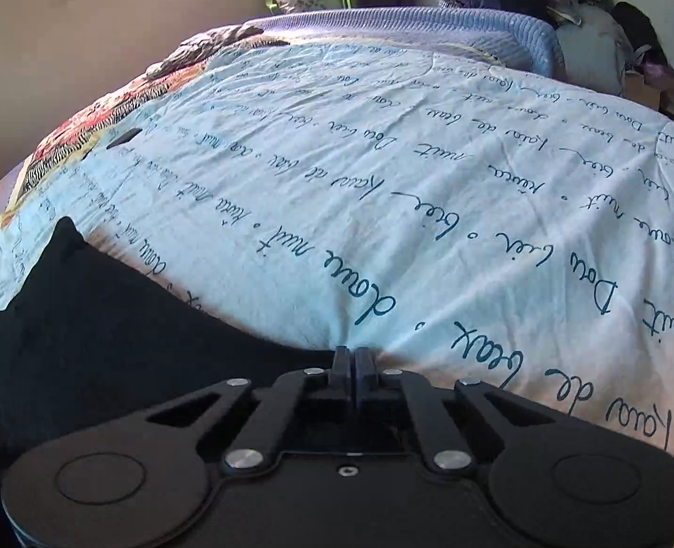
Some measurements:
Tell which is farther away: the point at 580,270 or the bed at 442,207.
The bed at 442,207.

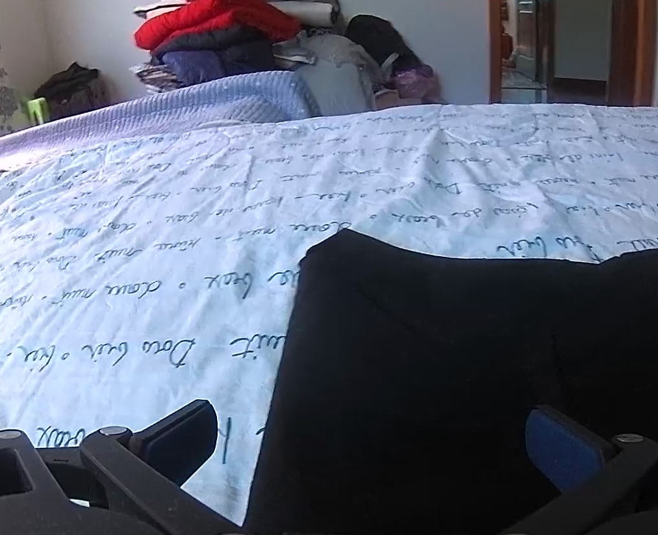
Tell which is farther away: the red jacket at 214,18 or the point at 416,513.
The red jacket at 214,18.

